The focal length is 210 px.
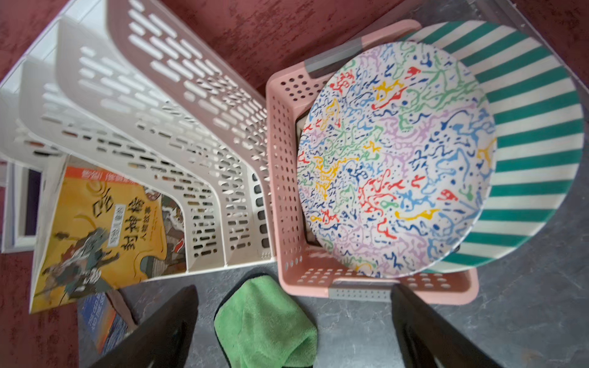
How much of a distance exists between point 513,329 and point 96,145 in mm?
551

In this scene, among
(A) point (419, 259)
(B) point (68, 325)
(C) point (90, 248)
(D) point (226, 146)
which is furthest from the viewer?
(B) point (68, 325)

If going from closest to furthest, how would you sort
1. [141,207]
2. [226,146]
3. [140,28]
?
[140,28]
[226,146]
[141,207]

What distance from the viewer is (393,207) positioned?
237mm

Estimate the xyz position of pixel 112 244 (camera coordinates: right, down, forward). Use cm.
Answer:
(-26.2, 8.1, 29.5)

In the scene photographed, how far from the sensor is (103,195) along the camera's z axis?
10.88 inches

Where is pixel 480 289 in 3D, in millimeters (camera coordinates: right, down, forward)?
(232, 123, 265)

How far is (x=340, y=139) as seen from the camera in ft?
1.000

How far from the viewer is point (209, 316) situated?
42.0 centimetres

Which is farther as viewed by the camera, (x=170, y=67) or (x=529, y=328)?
(x=529, y=328)

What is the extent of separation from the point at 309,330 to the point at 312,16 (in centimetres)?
45.9

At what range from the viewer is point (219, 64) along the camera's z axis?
0.877 feet

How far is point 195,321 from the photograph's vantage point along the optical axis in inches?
3.82

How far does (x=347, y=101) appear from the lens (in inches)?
11.58

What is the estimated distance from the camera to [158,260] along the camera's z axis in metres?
0.360

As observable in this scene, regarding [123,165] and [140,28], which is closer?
[140,28]

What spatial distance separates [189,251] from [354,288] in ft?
0.879

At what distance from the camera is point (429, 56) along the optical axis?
0.205 meters

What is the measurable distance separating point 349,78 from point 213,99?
0.184 m

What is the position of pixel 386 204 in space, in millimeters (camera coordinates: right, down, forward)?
(107, 22, 243)

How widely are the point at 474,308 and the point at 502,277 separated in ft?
0.161

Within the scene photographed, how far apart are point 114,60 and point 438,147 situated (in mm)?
347

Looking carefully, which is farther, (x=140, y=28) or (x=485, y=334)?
(x=485, y=334)
